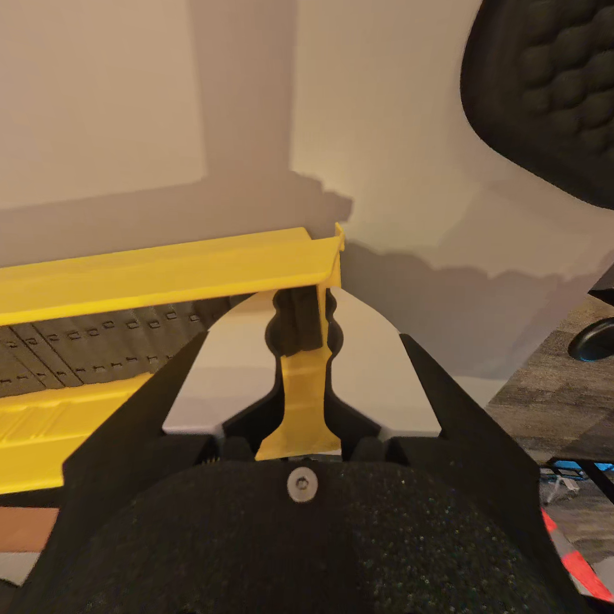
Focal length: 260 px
Operator: i need the depth for the surface at <62, 49>
(in m)
Robot: It's about 0.123 metres away.
Operator: What's the z-distance of the surface at <612, 192> from the camera, in m?
Robot: 0.161 metres or so.
Operator: How far away does the surface at <249, 283> sit from the point where this was shot, in m?
Robot: Close to 0.093 metres.
Operator: What's the as-the-crow-flies distance from the surface at <29, 593> to the surface at <62, 49>, in m?
Robot: 0.202 metres or so.
Operator: What's the distance from my viewpoint to the surface at <29, 593>, in m?
Robot: Looks like 0.039 metres.
Operator: How far does the surface at <304, 584> sit from the surface at <612, 192>, in m?
Robot: It comes to 0.253 metres.
